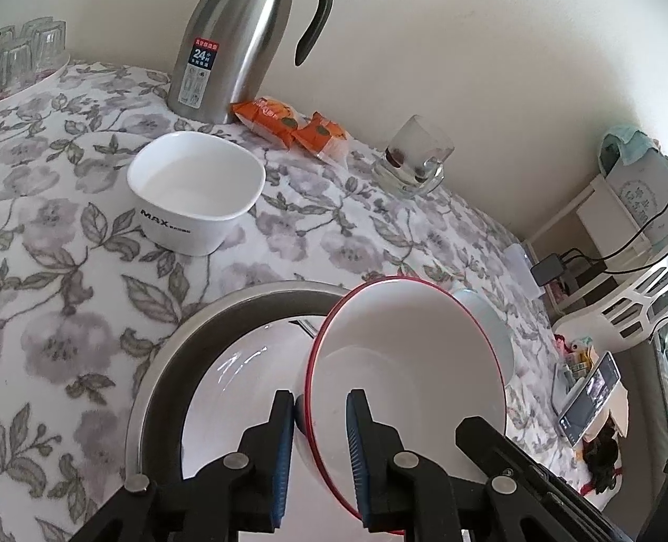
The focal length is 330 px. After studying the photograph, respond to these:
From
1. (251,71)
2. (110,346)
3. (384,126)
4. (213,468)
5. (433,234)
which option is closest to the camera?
(213,468)

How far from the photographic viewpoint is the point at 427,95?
0.507 meters

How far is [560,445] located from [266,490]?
530 millimetres

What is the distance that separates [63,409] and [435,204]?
568 millimetres

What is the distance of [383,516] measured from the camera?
5.7 centimetres

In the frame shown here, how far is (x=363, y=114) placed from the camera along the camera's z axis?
1.780ft

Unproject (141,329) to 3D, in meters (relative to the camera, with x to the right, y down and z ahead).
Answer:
(-0.140, 0.039, 0.204)

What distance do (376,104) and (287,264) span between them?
1.278 feet

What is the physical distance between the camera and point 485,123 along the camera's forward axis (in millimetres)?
536

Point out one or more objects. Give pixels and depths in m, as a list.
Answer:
- steel basin [162, 376]: 0.142 m
- red-rimmed white bowl [399, 376]: 0.176 m
- white plate [225, 387]: 0.156 m

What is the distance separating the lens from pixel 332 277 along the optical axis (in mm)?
323

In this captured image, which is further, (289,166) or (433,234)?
(433,234)

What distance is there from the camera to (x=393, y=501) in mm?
61

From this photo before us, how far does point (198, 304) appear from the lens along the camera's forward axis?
0.238 meters

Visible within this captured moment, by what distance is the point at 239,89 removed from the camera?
366 mm

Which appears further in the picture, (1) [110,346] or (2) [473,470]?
(1) [110,346]

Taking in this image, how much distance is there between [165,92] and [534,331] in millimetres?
721

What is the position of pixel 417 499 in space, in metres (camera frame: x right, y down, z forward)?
(0.019, 0.049, 0.057)
